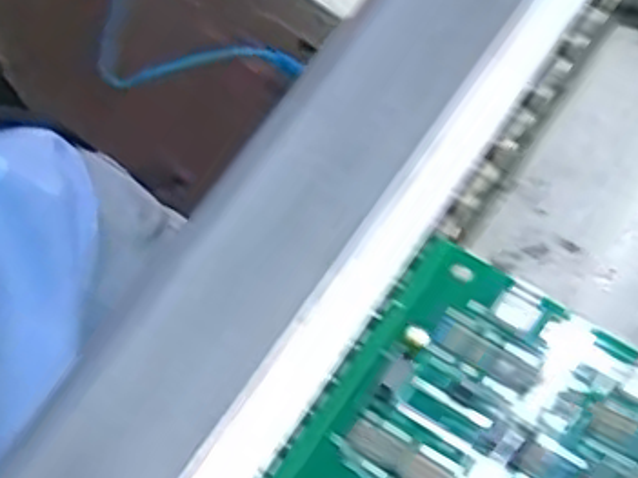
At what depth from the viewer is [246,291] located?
0.808ft

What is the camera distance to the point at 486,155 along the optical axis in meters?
0.269

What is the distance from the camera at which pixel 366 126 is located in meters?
0.255

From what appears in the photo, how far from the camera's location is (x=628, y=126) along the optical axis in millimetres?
394

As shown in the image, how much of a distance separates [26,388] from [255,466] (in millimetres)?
122

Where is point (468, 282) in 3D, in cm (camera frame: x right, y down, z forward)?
(3.5, 1.1, 24.8)

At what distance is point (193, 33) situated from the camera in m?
0.693

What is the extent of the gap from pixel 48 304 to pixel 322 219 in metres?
0.147

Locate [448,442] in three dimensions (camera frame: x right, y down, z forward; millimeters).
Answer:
(28, 46, 230)

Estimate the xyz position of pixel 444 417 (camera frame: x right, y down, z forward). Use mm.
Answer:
(28, 41, 233)

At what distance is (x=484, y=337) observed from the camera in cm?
24.1

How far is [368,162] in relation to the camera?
24.7cm

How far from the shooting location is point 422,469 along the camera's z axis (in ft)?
0.742

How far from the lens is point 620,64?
16.11 inches
